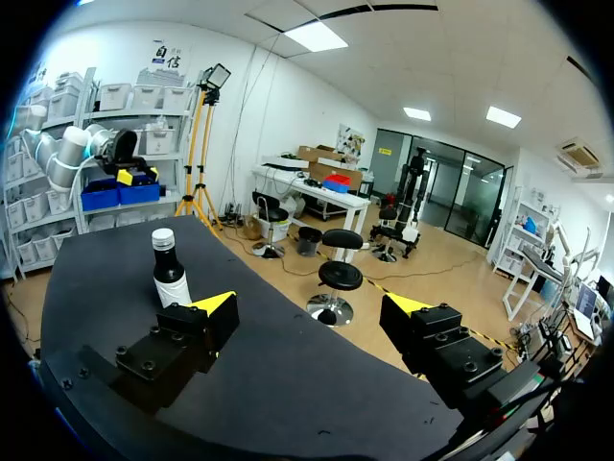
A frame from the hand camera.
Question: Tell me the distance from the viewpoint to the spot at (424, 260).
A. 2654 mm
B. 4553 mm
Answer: A

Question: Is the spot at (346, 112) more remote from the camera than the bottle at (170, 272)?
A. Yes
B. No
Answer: A

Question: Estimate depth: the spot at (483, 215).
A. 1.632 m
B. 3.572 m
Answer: B

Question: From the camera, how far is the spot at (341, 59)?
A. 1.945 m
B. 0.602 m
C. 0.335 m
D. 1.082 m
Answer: A

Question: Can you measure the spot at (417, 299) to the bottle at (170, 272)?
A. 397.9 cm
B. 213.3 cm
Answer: B

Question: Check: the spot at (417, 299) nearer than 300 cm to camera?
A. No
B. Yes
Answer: B

